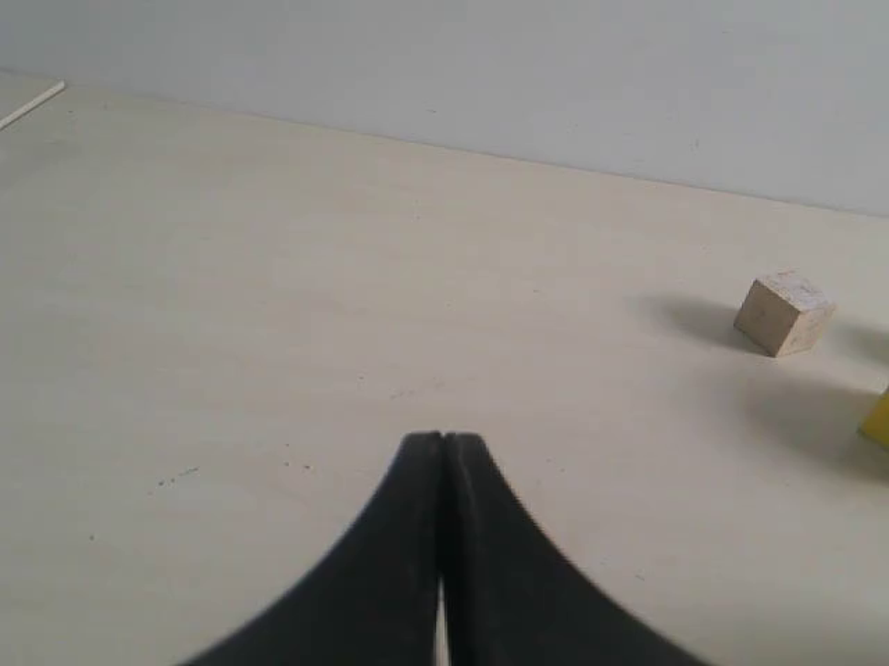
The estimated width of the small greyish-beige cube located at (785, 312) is 0.056 m.
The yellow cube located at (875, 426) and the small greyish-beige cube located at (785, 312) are 0.086 m apart.
